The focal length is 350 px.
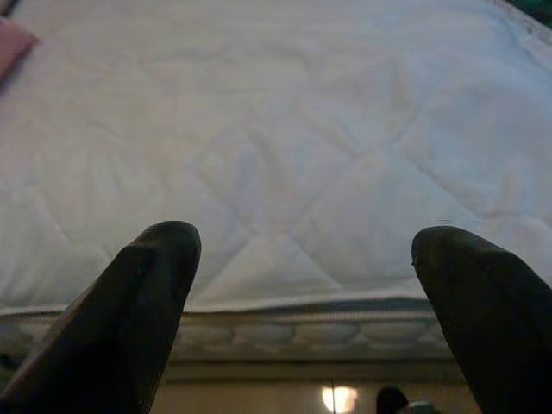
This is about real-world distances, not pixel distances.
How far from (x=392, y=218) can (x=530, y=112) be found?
141 mm

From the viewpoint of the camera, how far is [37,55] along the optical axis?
1.698 feet

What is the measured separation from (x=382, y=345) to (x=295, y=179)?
0.709 ft

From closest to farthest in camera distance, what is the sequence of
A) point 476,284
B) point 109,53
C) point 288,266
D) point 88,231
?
point 476,284 → point 288,266 → point 88,231 → point 109,53

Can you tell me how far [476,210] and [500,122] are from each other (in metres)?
0.078

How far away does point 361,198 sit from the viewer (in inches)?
11.08

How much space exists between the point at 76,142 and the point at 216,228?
21.2cm

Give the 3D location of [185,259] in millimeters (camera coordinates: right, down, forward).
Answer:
(-25, 14, 90)

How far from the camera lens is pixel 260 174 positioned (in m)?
0.310

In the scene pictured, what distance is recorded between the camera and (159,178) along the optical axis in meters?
0.335

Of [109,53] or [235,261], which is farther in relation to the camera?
[109,53]

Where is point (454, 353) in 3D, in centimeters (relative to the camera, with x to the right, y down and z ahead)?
(4.3, 3.7, 8.5)

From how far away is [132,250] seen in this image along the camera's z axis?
0.077 metres

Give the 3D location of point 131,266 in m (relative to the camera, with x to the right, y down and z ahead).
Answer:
(-0.030, 0.012, 0.070)

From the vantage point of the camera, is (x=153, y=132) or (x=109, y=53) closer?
(x=153, y=132)

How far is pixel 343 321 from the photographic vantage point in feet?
1.082

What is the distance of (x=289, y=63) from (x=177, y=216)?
0.650 ft

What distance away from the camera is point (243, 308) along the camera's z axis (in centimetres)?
30.0

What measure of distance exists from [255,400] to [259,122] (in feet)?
2.348

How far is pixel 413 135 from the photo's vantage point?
0.950 ft

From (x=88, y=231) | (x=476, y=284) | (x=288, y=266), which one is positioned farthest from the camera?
(x=88, y=231)

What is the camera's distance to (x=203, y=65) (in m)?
0.403

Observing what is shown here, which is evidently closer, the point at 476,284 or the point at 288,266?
the point at 476,284
